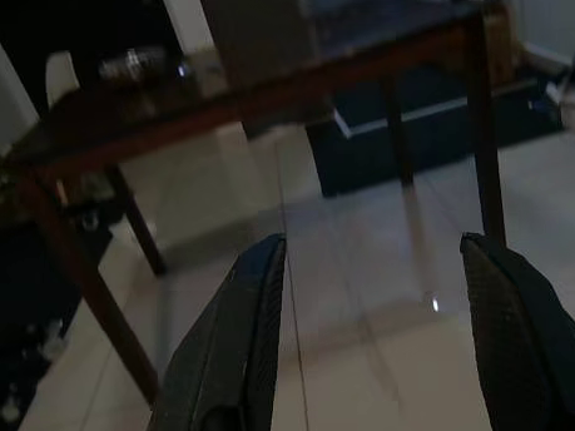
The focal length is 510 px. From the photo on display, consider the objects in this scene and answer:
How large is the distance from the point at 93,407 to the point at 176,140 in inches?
28.36

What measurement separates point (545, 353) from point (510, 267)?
0.057 feet

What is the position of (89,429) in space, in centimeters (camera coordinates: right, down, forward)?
(-44.5, 48.1, 119.9)

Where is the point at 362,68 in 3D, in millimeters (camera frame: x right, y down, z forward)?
(139, -272, 914)

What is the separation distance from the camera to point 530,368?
76 mm

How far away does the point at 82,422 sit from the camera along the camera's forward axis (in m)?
1.225

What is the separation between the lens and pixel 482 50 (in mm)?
940

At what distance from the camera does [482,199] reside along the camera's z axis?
44.94 inches

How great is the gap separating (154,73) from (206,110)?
1.108ft

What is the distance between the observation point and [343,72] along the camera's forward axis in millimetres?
909

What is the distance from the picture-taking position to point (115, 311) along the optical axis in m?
1.091

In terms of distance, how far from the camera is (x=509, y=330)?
0.264 feet

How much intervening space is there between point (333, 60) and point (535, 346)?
0.870 m

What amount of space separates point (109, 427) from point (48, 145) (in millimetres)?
653

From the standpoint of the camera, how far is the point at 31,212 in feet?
3.126

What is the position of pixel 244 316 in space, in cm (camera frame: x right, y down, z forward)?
(-0.7, 1.7, 8.6)

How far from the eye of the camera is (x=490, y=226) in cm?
116.9
